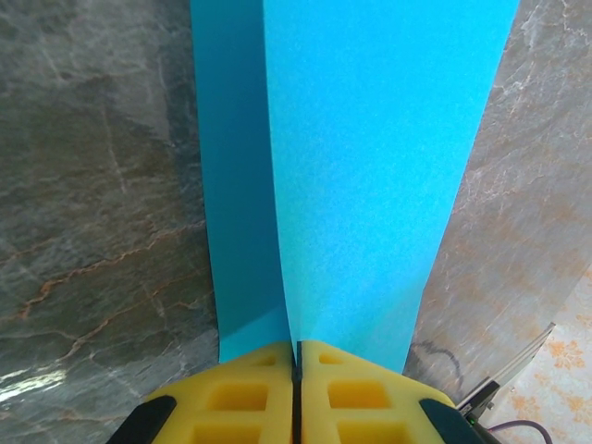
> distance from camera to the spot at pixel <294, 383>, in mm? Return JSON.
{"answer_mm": 73}
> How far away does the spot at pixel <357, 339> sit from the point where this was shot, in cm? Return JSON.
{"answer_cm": 14.7}
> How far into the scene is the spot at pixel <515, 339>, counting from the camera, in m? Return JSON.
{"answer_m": 0.429}
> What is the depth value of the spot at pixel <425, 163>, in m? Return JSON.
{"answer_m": 0.118}
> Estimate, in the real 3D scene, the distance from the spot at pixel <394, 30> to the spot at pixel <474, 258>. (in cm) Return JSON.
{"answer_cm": 15.2}
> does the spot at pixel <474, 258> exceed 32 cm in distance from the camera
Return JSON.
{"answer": false}
